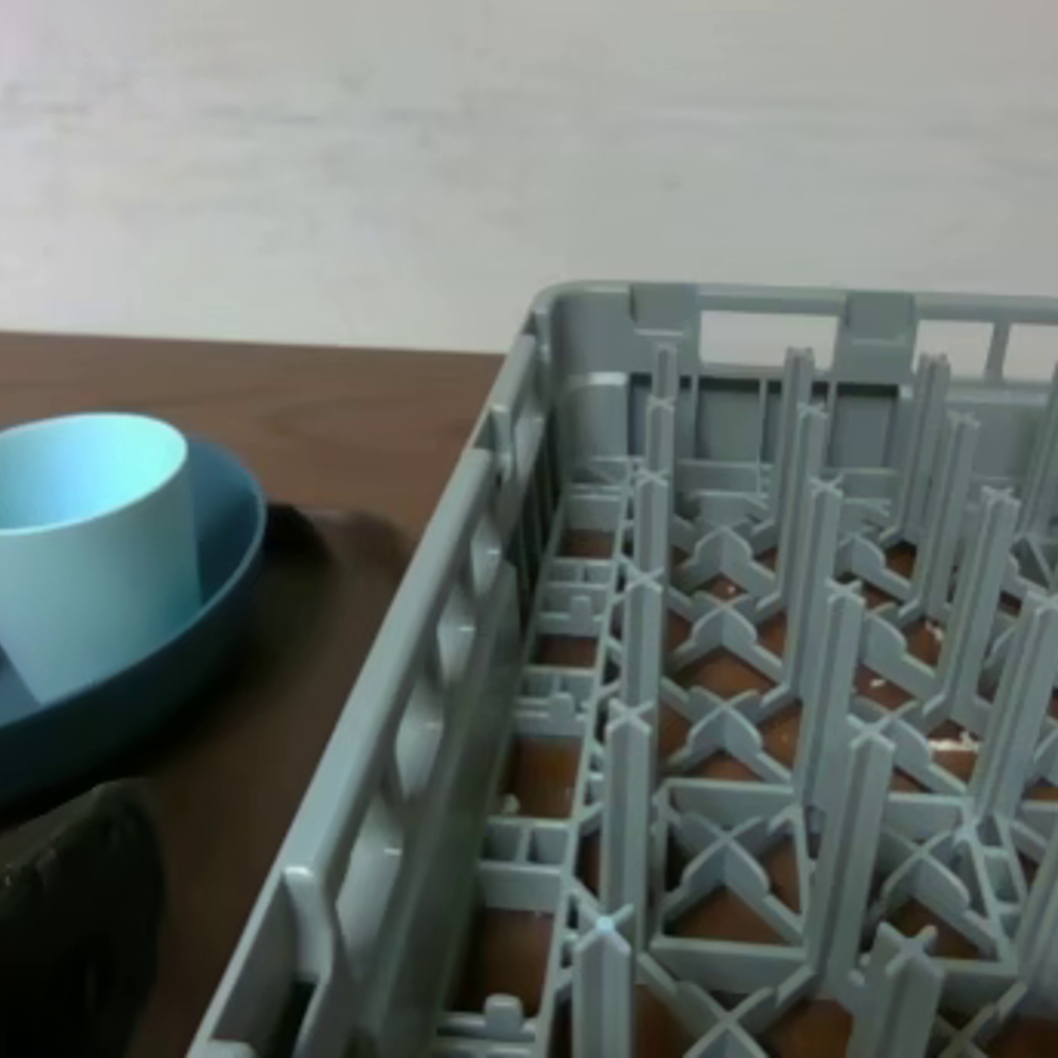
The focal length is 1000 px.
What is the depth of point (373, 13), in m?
0.529
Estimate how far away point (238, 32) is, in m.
0.540
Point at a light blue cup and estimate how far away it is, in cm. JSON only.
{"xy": [56, 567], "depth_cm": 28.6}
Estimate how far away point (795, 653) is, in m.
0.347
